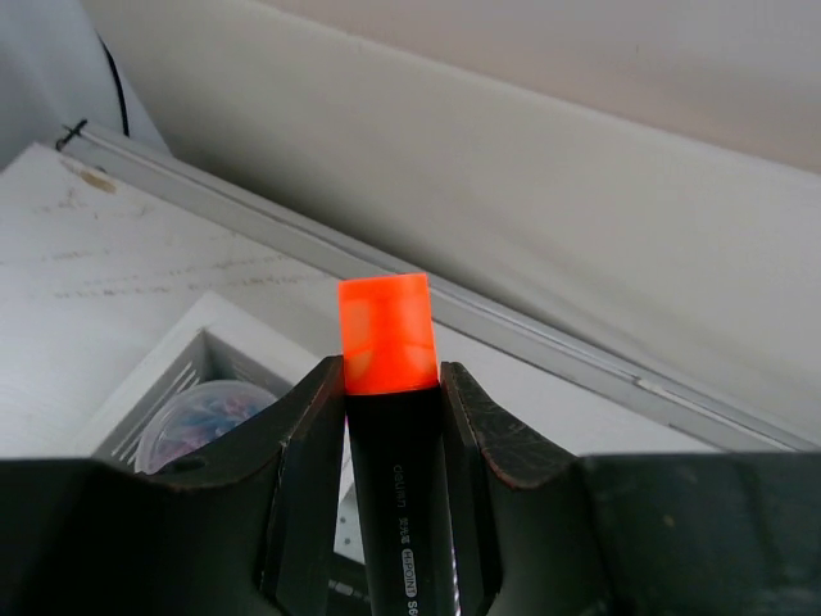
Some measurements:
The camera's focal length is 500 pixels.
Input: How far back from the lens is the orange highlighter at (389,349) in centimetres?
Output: Somewhere near 12.9 cm.
